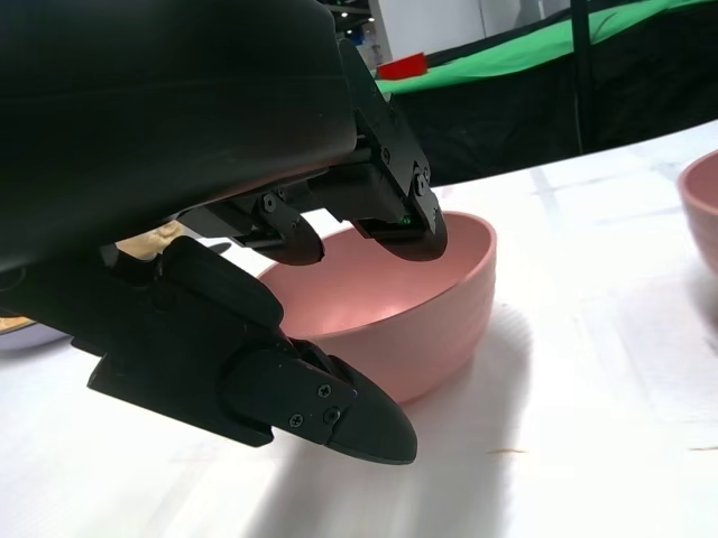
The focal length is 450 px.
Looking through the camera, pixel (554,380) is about 0.182 metres away.
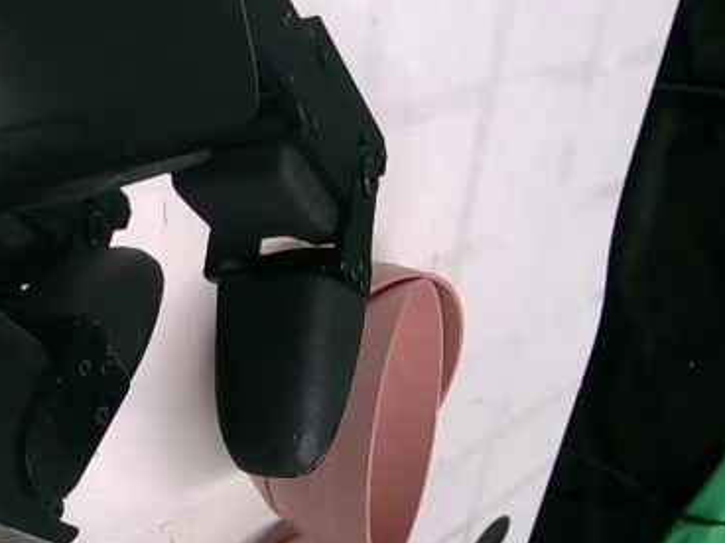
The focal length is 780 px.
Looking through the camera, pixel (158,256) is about 0.284 metres away.
